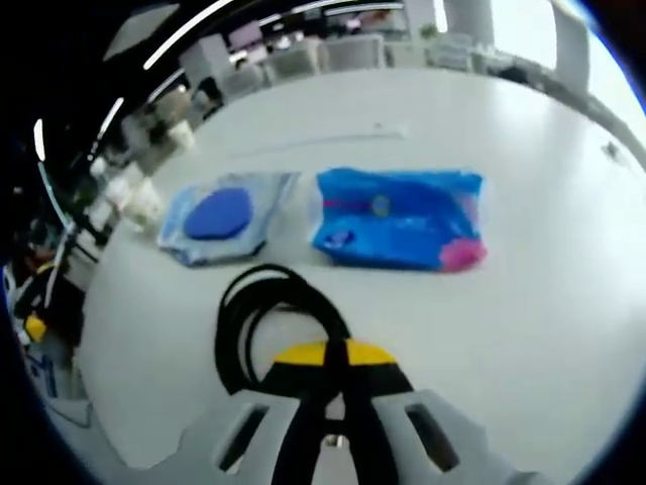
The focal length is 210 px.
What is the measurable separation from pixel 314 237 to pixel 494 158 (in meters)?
0.242

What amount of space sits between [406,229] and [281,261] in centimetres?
10.4

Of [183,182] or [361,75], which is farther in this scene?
[361,75]

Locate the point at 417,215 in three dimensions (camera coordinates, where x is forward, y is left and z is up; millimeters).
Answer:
(154, -65, 24)

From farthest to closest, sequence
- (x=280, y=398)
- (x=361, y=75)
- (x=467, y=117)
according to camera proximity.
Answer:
1. (x=361, y=75)
2. (x=467, y=117)
3. (x=280, y=398)

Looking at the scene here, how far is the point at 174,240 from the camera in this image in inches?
8.85

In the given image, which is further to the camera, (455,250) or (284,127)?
(284,127)

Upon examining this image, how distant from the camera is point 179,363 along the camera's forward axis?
0.140 metres

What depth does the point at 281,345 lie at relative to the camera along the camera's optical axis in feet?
0.449

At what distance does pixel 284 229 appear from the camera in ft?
0.649

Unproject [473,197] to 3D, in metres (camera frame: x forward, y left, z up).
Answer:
(0.131, -0.104, 0.036)

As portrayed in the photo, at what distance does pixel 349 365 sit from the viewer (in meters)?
0.080

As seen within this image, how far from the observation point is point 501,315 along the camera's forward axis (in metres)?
0.110

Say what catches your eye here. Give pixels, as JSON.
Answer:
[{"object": "black cable coil", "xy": [264, 318]}]

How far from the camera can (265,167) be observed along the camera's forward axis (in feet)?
0.906

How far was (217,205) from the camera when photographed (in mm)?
230

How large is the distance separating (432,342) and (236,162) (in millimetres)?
361

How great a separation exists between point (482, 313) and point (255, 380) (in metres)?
0.165
